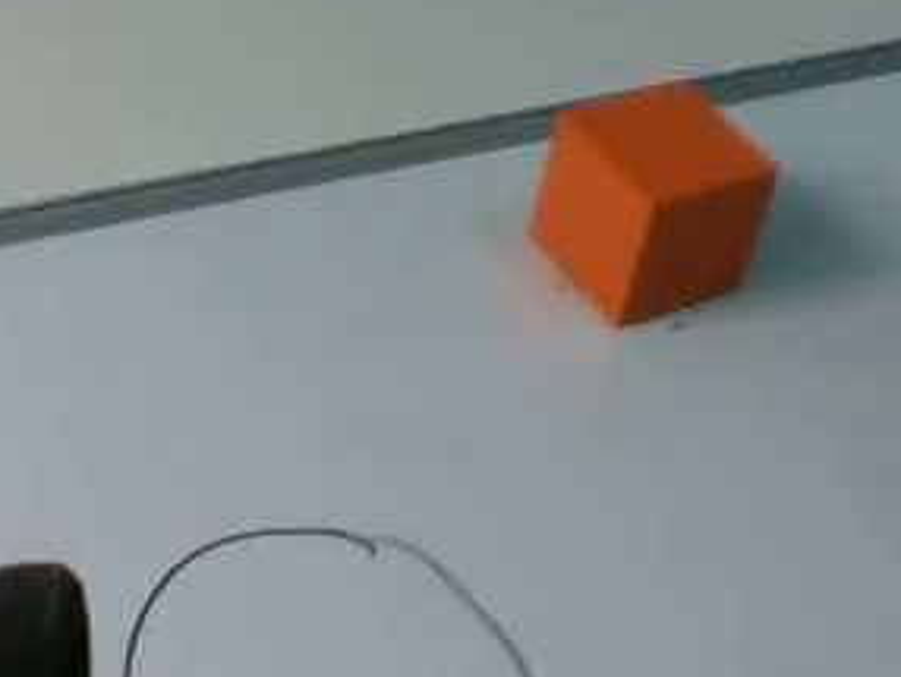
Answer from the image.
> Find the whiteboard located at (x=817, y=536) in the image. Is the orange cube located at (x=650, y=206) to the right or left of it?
left
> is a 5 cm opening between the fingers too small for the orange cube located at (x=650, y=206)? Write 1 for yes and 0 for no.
1
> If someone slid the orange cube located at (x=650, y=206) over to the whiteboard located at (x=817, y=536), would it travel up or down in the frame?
down
